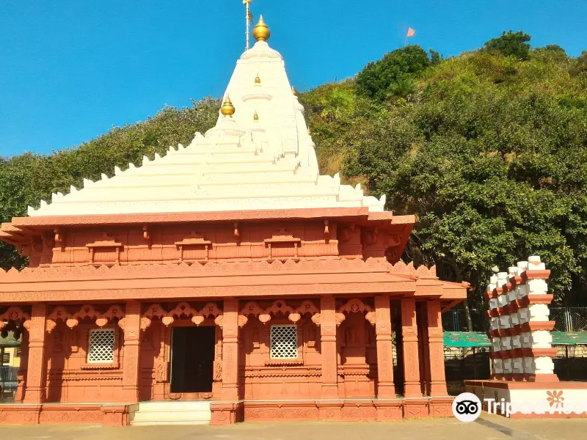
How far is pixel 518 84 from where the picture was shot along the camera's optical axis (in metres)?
47.6

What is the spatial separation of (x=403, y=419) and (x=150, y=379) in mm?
6051

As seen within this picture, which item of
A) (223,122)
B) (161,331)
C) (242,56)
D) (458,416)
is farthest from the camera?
(242,56)

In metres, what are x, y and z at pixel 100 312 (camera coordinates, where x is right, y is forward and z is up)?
(-4.44, 13.72, -2.14)

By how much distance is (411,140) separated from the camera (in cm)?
2886

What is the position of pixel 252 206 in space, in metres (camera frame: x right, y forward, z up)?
(-1.06, 15.28, 0.35)

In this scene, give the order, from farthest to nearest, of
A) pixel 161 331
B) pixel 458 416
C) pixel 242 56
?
pixel 242 56 → pixel 161 331 → pixel 458 416

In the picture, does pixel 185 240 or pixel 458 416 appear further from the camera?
pixel 185 240

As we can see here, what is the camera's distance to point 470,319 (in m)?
26.2

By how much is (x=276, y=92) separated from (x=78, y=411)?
14.0 meters

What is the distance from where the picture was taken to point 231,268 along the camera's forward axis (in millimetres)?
13634

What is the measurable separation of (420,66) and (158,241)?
42.4 m

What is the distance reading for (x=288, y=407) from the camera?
12773 millimetres

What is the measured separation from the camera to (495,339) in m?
17.2

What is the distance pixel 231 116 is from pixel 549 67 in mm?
39547

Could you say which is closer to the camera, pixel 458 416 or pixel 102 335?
pixel 458 416

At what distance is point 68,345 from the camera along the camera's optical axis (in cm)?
1481

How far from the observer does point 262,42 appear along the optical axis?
2492 centimetres

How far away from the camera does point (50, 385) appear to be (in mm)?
14412

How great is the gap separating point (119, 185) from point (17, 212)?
1707 centimetres

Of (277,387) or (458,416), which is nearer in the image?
(458,416)

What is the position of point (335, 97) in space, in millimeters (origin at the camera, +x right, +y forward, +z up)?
(3581, 50793, 10379)

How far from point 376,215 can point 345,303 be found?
10.2 ft
